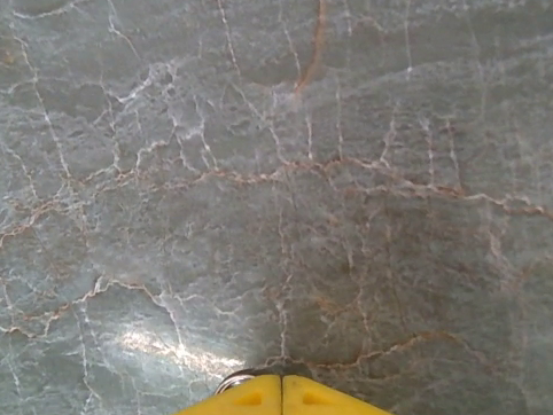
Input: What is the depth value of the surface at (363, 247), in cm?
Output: ~8.8 cm
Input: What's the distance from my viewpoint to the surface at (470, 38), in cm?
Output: ~7.9 cm
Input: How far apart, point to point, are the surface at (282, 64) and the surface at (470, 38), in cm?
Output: ~3.4 cm
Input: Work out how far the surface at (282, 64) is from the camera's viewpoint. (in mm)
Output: ~87 mm
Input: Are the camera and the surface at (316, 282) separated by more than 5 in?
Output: no
